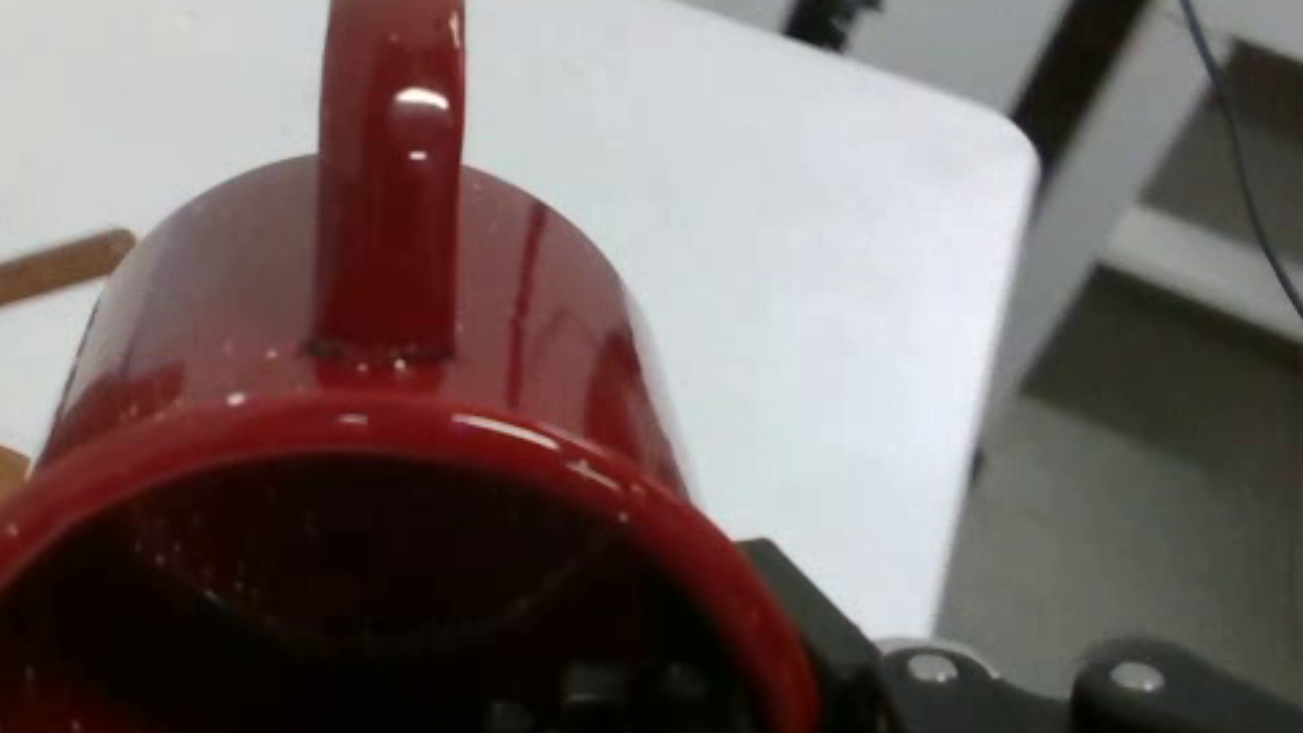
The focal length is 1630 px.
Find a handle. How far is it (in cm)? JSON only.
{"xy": [366, 50], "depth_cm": 13.7}
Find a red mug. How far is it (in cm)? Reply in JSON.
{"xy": [355, 482], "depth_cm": 22.3}
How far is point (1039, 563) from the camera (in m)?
1.20
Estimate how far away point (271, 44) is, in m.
0.63
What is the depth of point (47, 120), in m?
0.58
